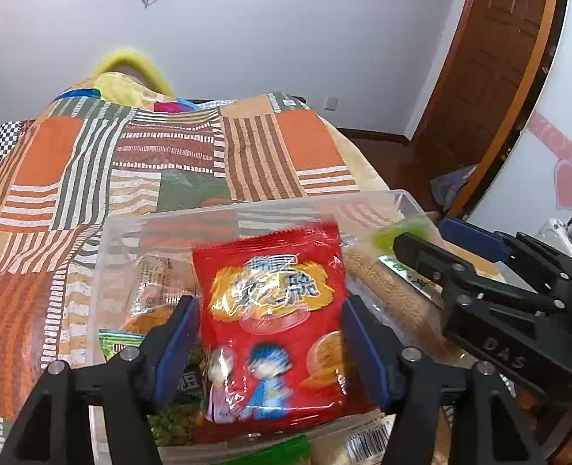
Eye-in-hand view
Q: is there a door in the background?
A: yes, there is
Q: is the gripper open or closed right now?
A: open
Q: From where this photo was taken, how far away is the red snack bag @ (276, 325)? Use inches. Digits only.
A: 4.8
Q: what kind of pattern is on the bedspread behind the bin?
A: patchwork with lots of stripes
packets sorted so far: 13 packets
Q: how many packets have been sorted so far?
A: 13 packets
